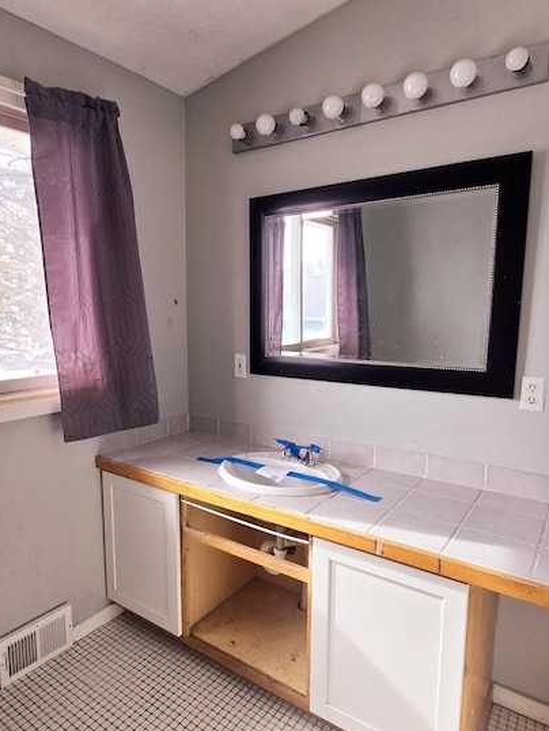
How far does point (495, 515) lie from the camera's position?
1.45m

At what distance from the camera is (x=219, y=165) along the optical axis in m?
2.16

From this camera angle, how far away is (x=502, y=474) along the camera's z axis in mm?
1598

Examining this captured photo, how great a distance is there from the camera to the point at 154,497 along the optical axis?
71.9 inches

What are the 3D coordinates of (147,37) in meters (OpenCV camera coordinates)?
(-0.47, -1.19, 1.82)

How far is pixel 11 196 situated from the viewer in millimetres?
1653

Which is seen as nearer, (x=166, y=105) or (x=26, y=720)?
(x=26, y=720)

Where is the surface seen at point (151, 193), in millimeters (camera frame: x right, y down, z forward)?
(-536, -737, 2122)

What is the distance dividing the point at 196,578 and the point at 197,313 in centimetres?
116

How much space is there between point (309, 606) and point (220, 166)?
1.77 meters

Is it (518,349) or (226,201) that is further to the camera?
(226,201)

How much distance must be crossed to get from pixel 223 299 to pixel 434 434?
107cm

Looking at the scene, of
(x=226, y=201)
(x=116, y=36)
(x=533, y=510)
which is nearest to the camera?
(x=533, y=510)

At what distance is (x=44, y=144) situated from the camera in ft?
5.36

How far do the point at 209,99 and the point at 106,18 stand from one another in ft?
1.82

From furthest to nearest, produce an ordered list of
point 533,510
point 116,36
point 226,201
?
1. point 226,201
2. point 116,36
3. point 533,510

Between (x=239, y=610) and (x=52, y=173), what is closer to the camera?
(x=52, y=173)

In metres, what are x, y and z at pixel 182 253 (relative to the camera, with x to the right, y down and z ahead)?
(-0.44, -0.52, 2.30)

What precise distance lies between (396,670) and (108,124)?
6.66 ft

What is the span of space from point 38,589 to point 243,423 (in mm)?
1036

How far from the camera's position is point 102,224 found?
1812 mm

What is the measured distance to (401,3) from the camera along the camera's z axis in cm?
166

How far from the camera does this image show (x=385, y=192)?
5.66ft
